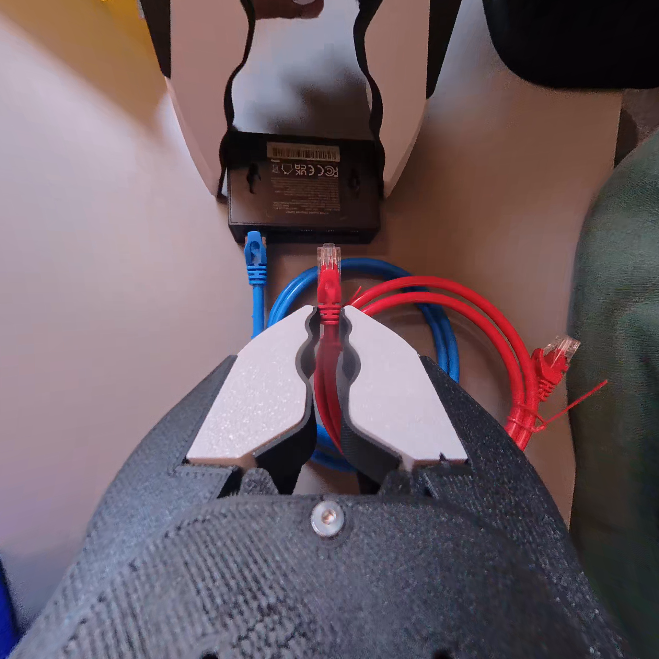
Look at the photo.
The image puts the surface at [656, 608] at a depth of 15.4 centimetres.
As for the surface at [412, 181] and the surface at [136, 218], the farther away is the surface at [412, 181].
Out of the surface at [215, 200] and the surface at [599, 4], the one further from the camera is the surface at [599, 4].
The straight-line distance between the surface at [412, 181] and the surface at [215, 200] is 12.9 centimetres.
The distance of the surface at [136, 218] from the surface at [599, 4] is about 35.1 centimetres.
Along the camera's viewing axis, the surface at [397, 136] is 14.2 centimetres out.
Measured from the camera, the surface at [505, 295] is 19.1 centimetres away.
